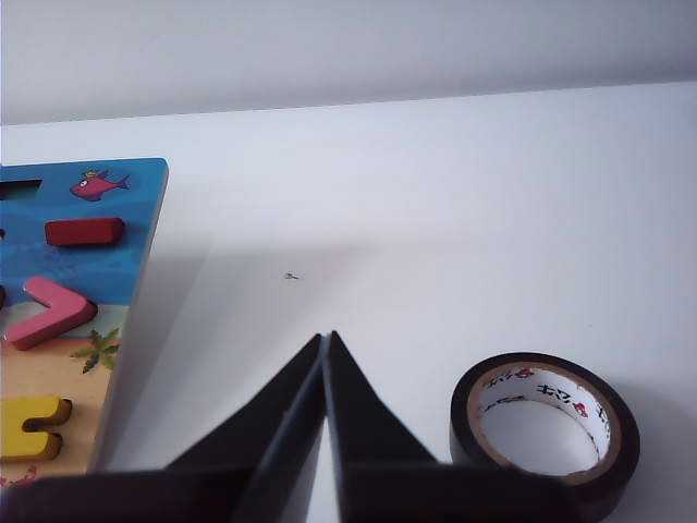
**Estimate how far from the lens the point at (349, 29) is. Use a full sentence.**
The distance from the camera to the point at (349, 29) is 51.7 cm.

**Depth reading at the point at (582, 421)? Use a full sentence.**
The point at (582, 421) has a depth from the camera of 19.6 cm.

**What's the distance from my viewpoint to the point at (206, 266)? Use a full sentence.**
The camera sees the point at (206, 266) at a depth of 30.5 cm.

